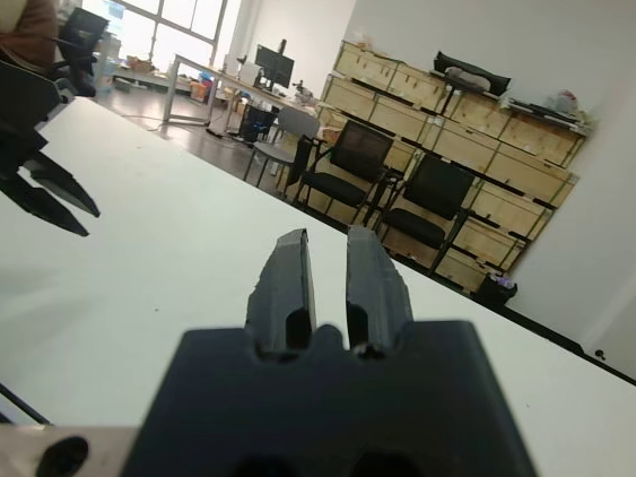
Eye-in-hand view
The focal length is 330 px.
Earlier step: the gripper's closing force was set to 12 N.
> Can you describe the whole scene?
The view is tilted, with a dark gripper in front of a white table and part of another dark gripper-like device at the left. Beyond the table, chairs stand before stacked wooden boxes against a white wall. Farther back there are desks, a monitor and bright windows.
> From this vantage point, how far off is the white wall at (572,27)? Answer in a sentence.
The image puts the white wall at (572,27) at a depth of 2.62 meters.
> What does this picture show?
It shows a dark two-fingered gripper over a bare white tabletop, with chairs and wooden storage boxes in the room behind it.
> Work out how far the spot at pixel (133,1) is from the spot at pixel (151,296). Answer in a sentence.
From the spot at pixel (133,1) to the spot at pixel (151,296) it is 4.75 meters.
> Quick check: how far is the white wall at (572,27) from the spot at pixel (84,41)? Answer in a sentence.
The straight-line distance between the white wall at (572,27) and the spot at pixel (84,41) is 3.64 meters.
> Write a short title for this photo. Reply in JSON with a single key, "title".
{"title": "Robot Gripper Over a White Table in an Office"}
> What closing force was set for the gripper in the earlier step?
The gripper's closing force was set to 12 N.
> quick check: the spot at pixel (133,1) or the spot at pixel (427,80) closer to cam? Answer in a sentence.
In the comparison between the spot at pixel (133,1) and the spot at pixel (427,80), the closer to the camera is the spot at pixel (427,80).
